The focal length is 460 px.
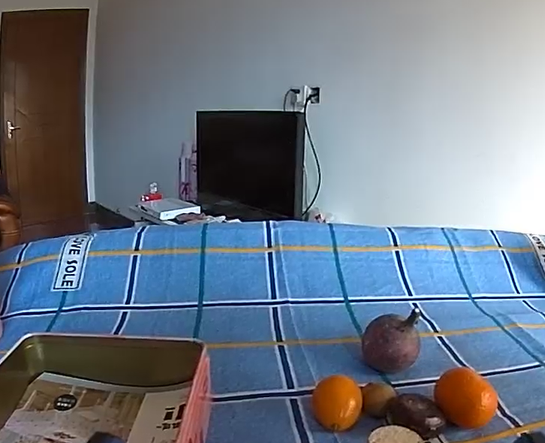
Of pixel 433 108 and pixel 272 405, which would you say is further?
pixel 433 108

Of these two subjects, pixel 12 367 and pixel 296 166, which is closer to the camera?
pixel 12 367

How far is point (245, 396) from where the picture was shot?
32.2 centimetres

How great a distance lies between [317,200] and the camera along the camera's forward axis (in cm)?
195.7

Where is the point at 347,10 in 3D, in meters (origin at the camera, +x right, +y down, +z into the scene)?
(0.276, -0.861, 1.701)

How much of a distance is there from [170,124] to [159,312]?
2672 mm

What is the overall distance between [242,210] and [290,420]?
1826 millimetres

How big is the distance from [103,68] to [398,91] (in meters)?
3.290

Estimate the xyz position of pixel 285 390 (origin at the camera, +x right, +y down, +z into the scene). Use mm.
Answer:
(9, 126, 328)

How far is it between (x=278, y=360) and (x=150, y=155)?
307.1 cm

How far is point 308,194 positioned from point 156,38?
189.2cm

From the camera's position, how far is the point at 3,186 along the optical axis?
3175 mm

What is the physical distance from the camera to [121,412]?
11.55 inches

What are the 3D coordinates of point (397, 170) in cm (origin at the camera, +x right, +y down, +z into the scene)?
(44.8, -19.5, 162.4)

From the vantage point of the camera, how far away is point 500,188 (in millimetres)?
1315

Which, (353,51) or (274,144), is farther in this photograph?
(274,144)

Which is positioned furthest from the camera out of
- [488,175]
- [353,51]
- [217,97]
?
[217,97]

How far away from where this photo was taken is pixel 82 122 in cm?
427.6

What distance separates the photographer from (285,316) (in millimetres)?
455

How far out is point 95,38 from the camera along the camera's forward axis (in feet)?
13.553

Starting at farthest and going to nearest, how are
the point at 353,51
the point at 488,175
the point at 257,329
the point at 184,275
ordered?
the point at 353,51, the point at 488,175, the point at 184,275, the point at 257,329

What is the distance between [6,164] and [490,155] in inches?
160.86

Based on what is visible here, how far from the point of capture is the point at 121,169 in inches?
148.73
